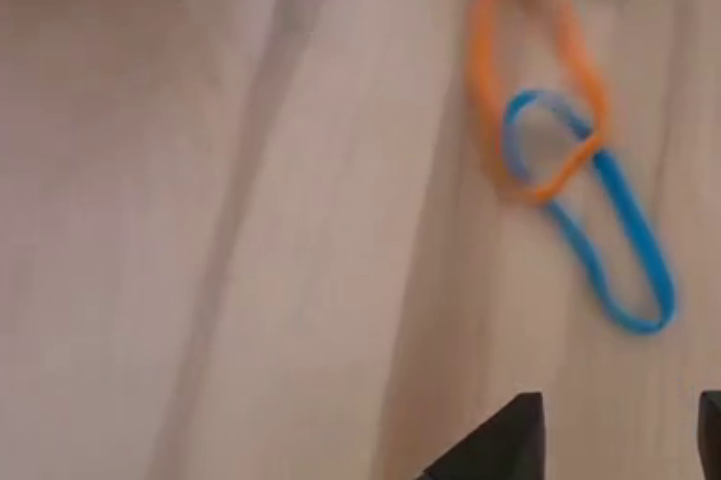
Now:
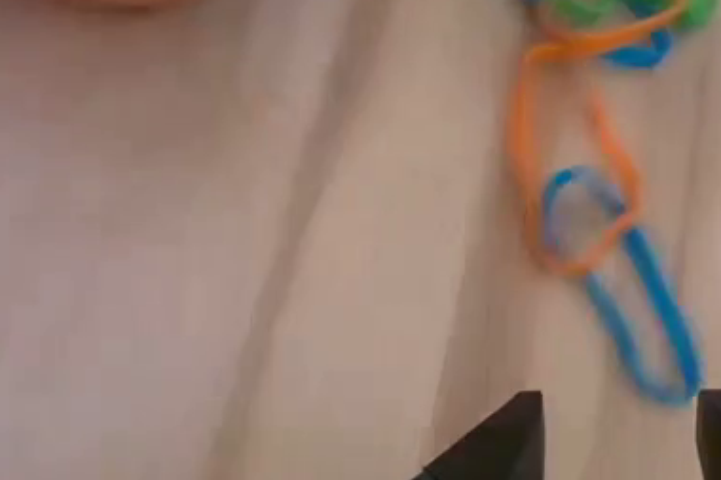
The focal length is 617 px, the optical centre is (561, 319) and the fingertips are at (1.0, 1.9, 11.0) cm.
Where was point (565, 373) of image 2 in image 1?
[531, 305]
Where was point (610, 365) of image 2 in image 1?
[578, 293]
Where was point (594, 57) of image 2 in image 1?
out of view
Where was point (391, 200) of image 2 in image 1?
[349, 128]
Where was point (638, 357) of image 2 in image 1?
[609, 286]
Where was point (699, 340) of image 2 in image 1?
[675, 267]
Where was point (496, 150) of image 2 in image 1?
[456, 70]
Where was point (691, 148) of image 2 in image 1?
[668, 64]
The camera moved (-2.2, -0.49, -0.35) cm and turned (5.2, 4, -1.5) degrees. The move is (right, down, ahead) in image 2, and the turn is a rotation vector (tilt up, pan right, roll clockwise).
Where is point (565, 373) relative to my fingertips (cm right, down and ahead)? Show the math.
Same point in image 1: (531, 305)
Lens distortion: small
With the camera's turn undone = (531, 305) rotated by (-5.2, -4, 1.5) degrees = (487, 360)
Parallax in x = 487 - 565 = -78 px
Pixels from centre = 487 - 561 = -74 px
Depth = (focal length * move right - pixels from centre * move ahead) / parallax = (617 * (-2.2) - (-74) * (-0.35)) / (-78) = (-1357.4 - 25.9) / (-78) = -1383.3 / (-78) = 17.7 cm
Right of the camera = (x - centre x) * depth / focal length = (565 - 561) * 17.7 / 617 = 0.1 cm
Down from the camera = (y - centre y) * depth / focal length = (373 - 319) * 17.7 / 617 = 1.5 cm
From the fingertips = (right, down, depth) - fingertips = (0.1, 1.5, 17.7) - (1.0, 1.9, 11.0) = (-0.9, -0.4, 6.7) cm
Between the fingers? no
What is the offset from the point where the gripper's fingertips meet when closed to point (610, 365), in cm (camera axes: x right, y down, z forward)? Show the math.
Same point in image 1: (578, 293)
Lens distortion: small
With the camera's turn undone = (578, 293) rotated by (-5.2, -4, 1.5) degrees = (535, 349)
Parallax in x = 535 - 610 = -75 px
Pixels from centre = 535 - 561 = -26 px
Depth = (focal length * move right - pixels from centre * move ahead) / parallax = (617 * (-2.2) - (-26) * (-0.35)) / (-75) = (-1357.4 - 9.1) / (-75) = -1366.5 / (-75) = 18.2 cm
Right of the camera = (x - centre x) * depth / focal length = (610 - 561) * 18.2 / 617 = 1.4 cm
Down from the camera = (y - centre y) * depth / focal length = (365 - 319) * 18.2 / 617 = 1.4 cm
From the fingertips = (right, down, depth) - fingertips = (1.4, 1.4, 18.2) - (1.0, 1.9, 11.0) = (0.4, -0.5, 7.2) cm
Between the fingers? no
